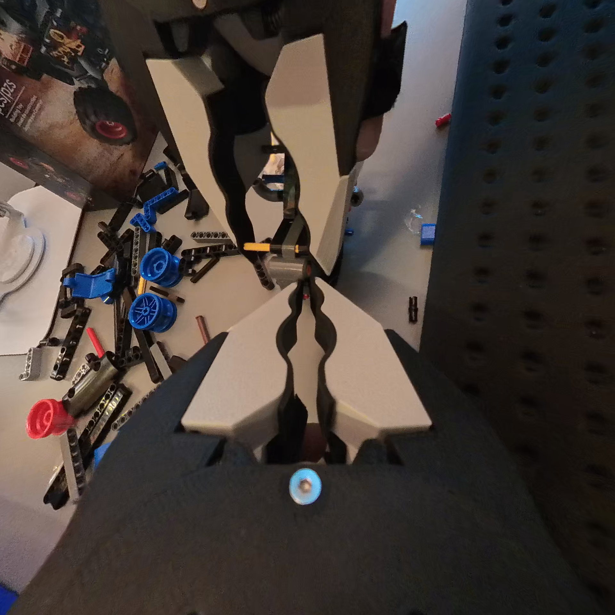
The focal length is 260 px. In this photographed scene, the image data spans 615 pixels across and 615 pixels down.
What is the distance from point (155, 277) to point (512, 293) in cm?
24.9

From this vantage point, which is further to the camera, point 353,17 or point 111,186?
point 111,186

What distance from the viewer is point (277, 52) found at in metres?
0.100

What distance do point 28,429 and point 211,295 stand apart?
18.3cm

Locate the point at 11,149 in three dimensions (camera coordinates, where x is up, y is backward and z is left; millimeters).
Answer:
(134, -218, 251)

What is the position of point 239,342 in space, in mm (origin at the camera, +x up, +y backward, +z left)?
(-12, -90, 24)

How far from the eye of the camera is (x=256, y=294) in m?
0.206

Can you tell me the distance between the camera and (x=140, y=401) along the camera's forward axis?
0.664ft

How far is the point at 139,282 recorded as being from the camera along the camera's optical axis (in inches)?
9.49

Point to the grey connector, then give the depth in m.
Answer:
(286,267), 0.143 m

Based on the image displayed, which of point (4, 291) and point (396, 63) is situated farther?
point (4, 291)

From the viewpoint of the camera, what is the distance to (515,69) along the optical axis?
6.64 inches

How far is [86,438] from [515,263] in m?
0.325

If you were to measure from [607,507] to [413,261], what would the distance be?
0.142 metres

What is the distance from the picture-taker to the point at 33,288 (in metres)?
0.288

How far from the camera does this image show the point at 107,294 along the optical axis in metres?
0.243

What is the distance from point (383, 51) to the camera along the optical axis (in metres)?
0.086

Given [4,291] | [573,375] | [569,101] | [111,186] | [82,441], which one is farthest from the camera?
[4,291]
